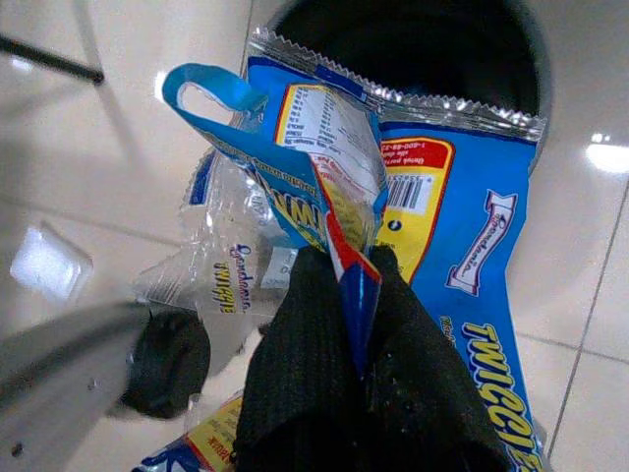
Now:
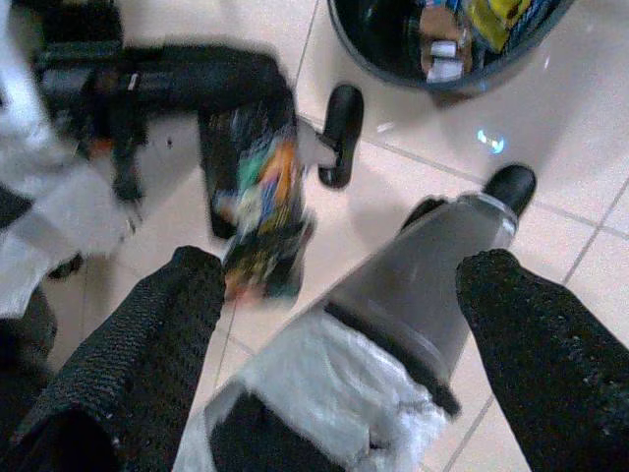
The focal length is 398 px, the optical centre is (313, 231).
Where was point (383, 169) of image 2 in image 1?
hidden
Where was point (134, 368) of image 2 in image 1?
on the gripper
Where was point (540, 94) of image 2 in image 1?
hidden
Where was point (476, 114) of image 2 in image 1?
hidden
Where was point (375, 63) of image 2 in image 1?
hidden
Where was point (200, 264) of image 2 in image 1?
on the gripper
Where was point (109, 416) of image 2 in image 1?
on the gripper
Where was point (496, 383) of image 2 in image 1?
on the gripper
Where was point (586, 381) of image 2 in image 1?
on the gripper
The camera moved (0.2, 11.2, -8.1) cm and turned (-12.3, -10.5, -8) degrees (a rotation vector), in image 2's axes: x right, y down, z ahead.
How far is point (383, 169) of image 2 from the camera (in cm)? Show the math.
In image 1: hidden, so can't triangulate
Estimated depth ≈ 67.7 cm
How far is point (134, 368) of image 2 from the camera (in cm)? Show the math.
In image 1: it moves with the camera, so can't triangulate
Estimated depth ≈ 6.2 cm
